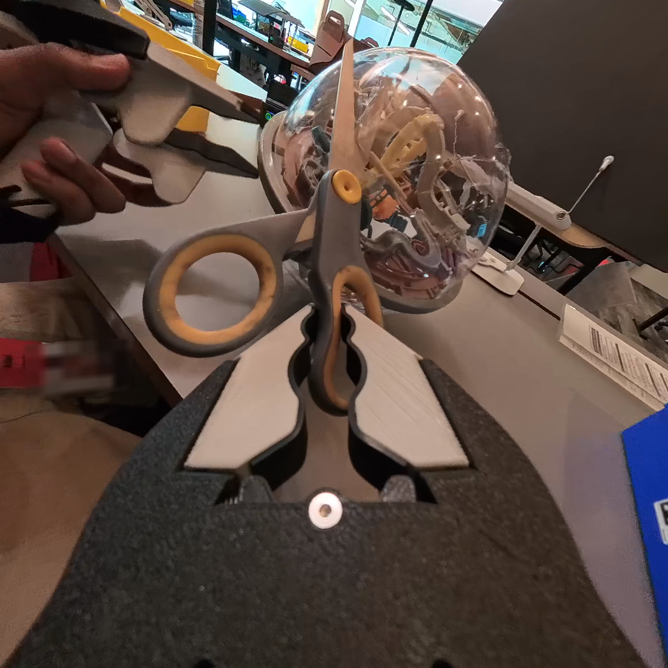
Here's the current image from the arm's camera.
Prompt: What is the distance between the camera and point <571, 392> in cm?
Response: Around 35.8 cm.

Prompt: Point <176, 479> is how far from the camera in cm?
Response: Around 6.1 cm.

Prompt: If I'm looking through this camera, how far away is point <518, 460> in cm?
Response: Around 6.5 cm.

